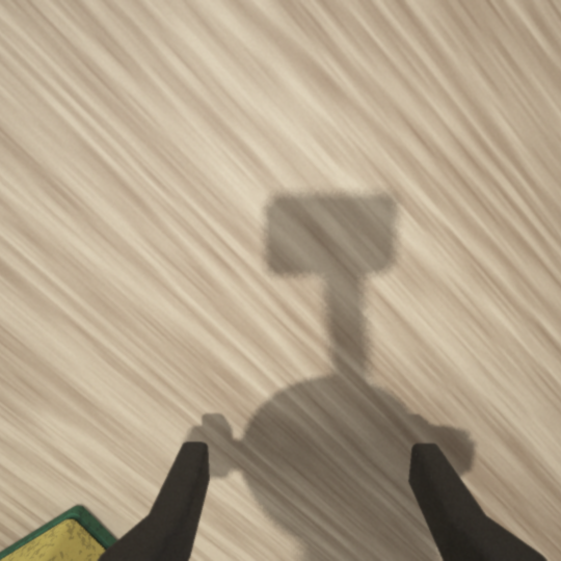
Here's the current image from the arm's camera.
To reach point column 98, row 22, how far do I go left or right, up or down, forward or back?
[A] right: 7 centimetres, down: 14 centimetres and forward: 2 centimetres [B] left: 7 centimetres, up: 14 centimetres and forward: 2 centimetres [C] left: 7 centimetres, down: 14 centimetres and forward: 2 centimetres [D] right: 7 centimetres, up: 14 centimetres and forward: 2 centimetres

[B] left: 7 centimetres, up: 14 centimetres and forward: 2 centimetres

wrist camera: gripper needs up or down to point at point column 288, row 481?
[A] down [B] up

[A] down

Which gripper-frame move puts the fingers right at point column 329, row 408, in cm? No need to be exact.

Right: 1 centimetre, up: 1 centimetre and forward: 2 centimetres

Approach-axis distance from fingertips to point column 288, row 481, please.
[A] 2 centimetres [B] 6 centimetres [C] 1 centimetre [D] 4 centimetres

[A] 2 centimetres

